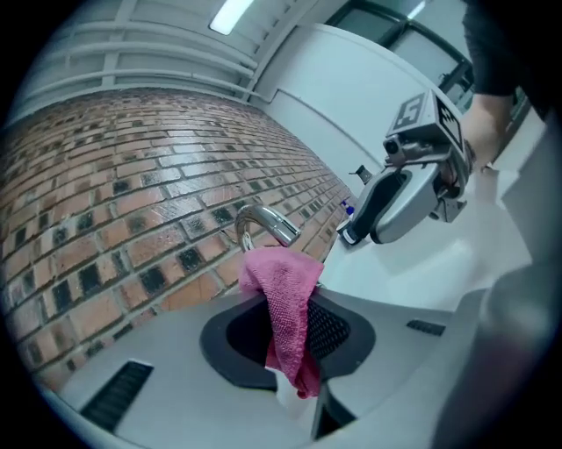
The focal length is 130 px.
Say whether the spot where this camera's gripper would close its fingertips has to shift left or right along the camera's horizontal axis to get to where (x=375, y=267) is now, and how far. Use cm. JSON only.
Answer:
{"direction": "right", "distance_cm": 27.2}

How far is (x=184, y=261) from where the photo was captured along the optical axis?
21.4 centimetres

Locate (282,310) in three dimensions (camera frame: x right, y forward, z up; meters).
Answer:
(0.000, 0.076, -0.057)

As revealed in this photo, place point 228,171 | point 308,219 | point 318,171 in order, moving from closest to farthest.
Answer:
1. point 228,171
2. point 308,219
3. point 318,171

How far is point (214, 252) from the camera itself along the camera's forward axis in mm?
260

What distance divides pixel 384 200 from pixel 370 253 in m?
0.30

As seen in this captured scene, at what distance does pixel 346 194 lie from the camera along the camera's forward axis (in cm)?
110.8

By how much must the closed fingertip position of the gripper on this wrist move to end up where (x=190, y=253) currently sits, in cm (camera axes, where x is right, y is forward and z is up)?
(-19.0, 11.9, -0.9)

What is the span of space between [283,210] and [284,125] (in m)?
1.49

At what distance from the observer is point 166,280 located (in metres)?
0.18

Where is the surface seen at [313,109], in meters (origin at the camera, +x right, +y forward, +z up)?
(0.329, 1.164, 1.237)

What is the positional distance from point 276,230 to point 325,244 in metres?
0.42

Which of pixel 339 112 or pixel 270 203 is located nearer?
pixel 270 203

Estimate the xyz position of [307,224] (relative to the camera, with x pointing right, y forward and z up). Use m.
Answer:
(0.096, 0.505, -0.010)

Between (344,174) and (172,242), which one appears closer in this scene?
(172,242)

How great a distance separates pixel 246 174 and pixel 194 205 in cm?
23.9

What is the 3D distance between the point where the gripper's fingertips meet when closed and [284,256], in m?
0.03

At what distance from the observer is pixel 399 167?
0.430 feet

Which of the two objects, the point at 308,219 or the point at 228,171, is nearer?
the point at 228,171

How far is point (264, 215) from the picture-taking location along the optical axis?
5.14 inches

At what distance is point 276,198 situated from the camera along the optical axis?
0.48 meters

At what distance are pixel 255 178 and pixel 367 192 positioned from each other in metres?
0.41

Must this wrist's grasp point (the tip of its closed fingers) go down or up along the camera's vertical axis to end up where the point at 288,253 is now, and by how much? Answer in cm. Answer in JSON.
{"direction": "up", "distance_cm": 2.8}

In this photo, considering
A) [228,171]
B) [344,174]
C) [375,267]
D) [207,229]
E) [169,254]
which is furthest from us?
[344,174]

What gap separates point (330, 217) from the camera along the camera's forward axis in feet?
2.15

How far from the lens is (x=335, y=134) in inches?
45.82

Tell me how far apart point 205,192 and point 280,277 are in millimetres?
334
